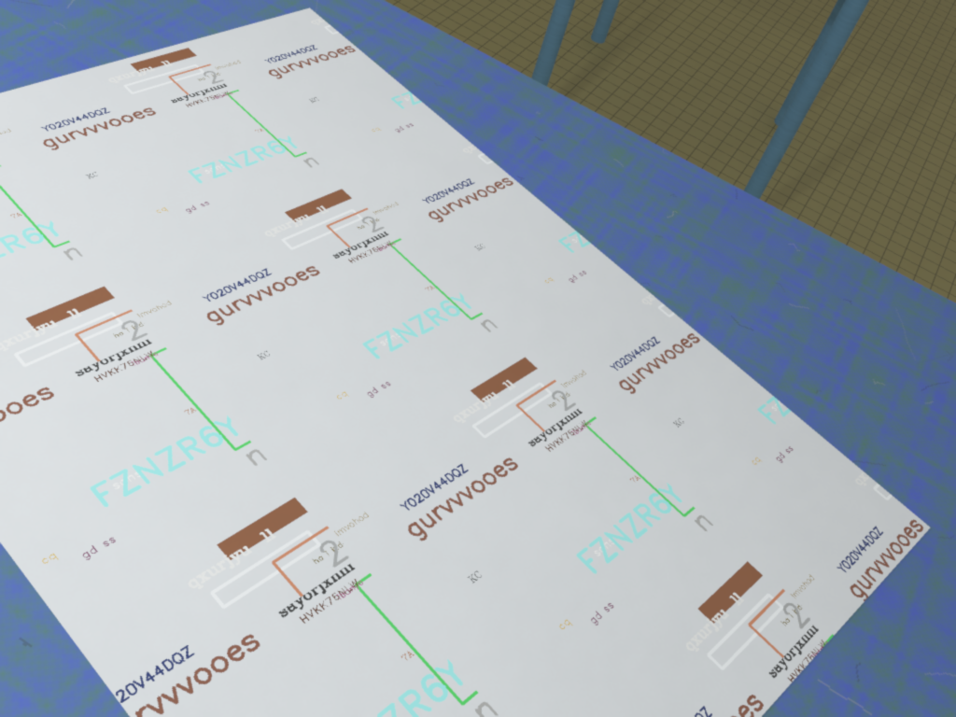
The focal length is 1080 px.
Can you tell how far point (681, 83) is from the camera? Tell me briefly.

From where the picture was taken, point (681, 83) is about 79.3 in away.

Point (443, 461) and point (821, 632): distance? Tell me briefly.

The distance of point (443, 461) from point (821, 632) is about 4.4 in.

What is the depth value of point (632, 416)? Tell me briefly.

In this image, the depth of point (632, 416) is roughly 12.7 in.

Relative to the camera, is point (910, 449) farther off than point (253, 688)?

yes

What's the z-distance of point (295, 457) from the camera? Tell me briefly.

From the lens, point (295, 457) is about 11.2 in away.

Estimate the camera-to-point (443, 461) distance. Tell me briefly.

The distance between the lens and point (443, 461) is 11.6 in.

